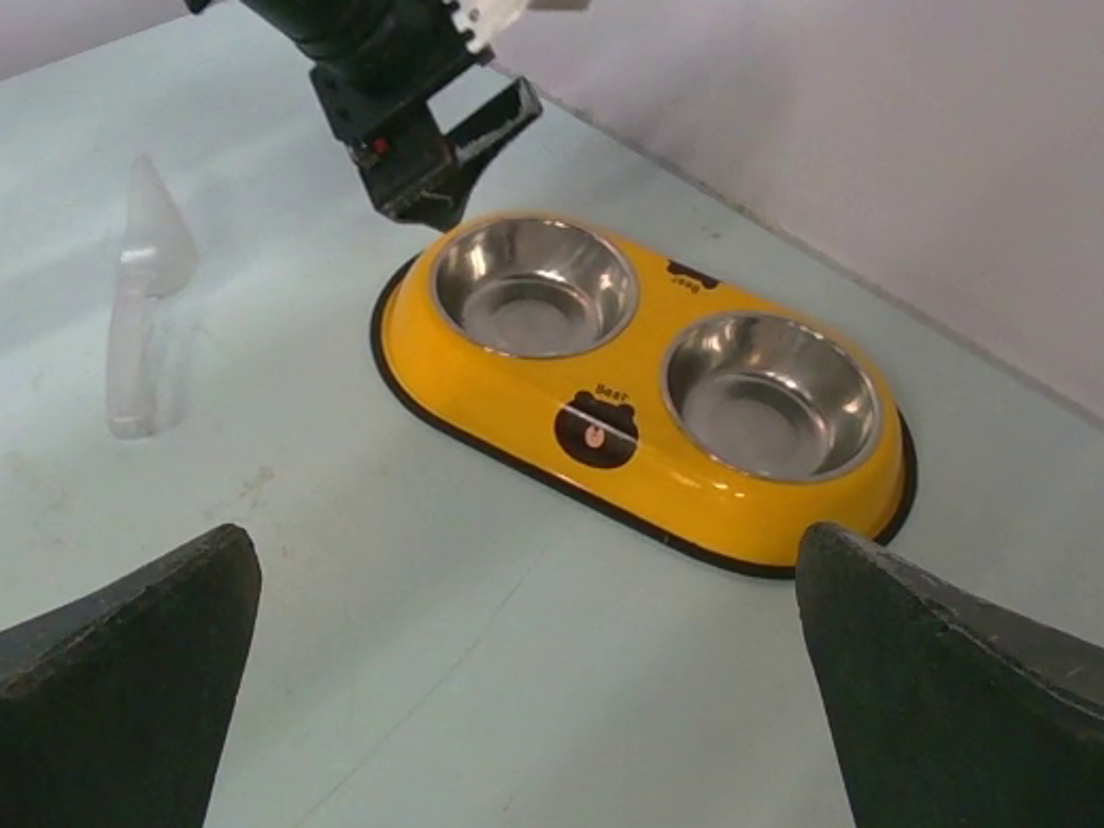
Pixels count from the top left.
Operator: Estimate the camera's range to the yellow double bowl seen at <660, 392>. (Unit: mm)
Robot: 557 mm
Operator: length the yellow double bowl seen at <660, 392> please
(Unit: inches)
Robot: 14.2 in
